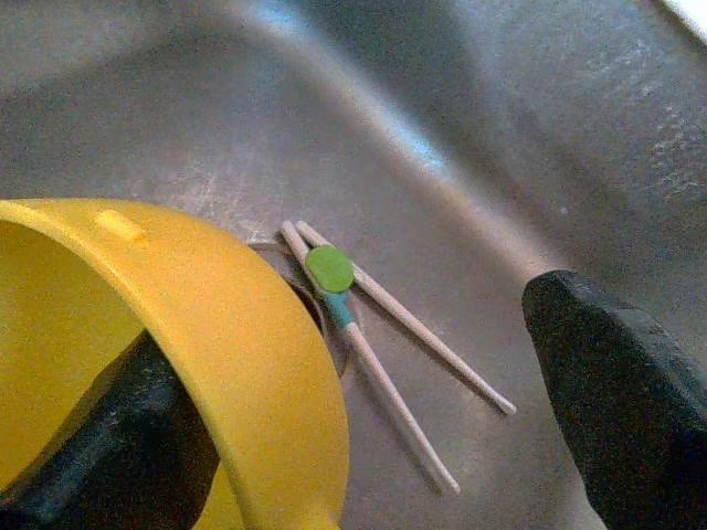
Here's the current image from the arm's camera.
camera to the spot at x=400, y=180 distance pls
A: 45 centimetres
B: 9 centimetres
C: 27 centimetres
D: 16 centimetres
C
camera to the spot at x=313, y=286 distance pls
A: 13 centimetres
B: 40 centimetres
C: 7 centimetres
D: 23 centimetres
D
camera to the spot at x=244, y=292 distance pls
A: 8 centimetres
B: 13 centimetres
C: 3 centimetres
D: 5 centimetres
A
